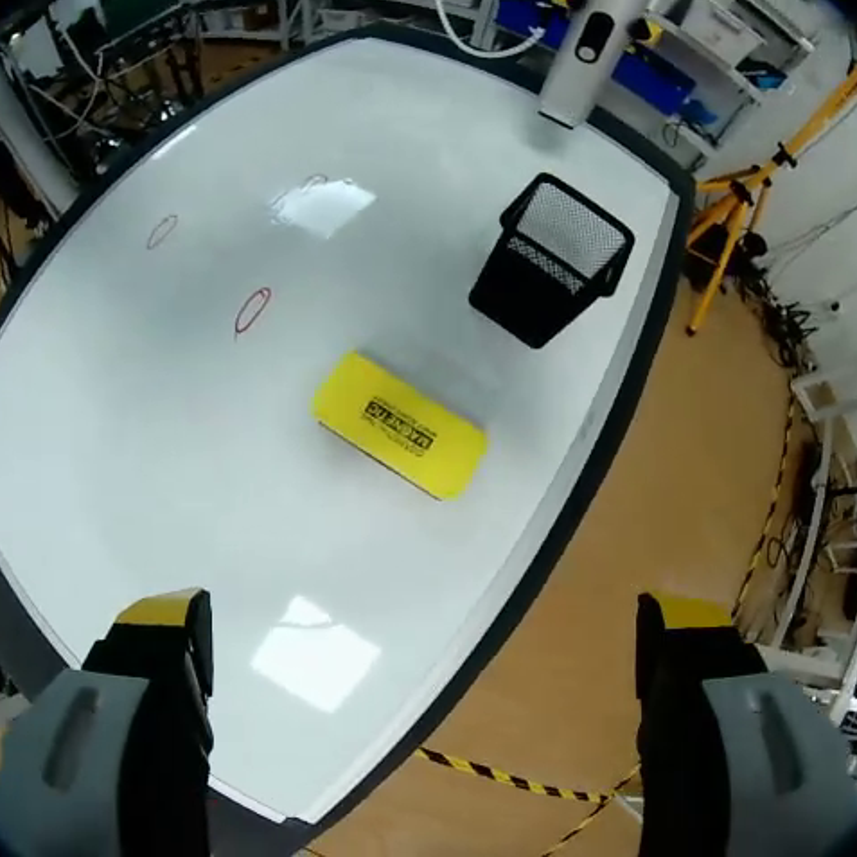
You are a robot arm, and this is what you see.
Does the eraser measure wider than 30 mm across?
Yes
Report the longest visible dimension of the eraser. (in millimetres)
111
